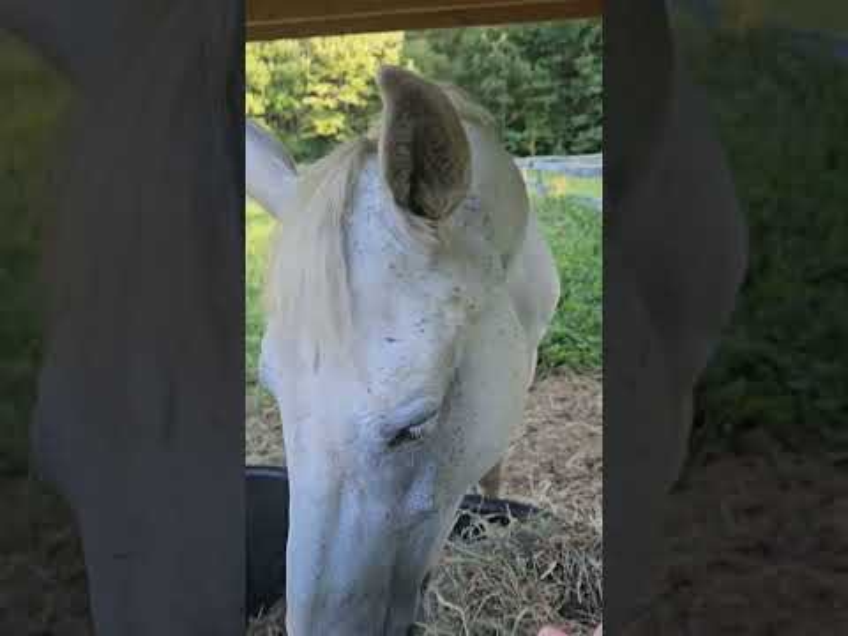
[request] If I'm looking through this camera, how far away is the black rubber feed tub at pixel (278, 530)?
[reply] The camera is 256.3 cm from the black rubber feed tub at pixel (278, 530).
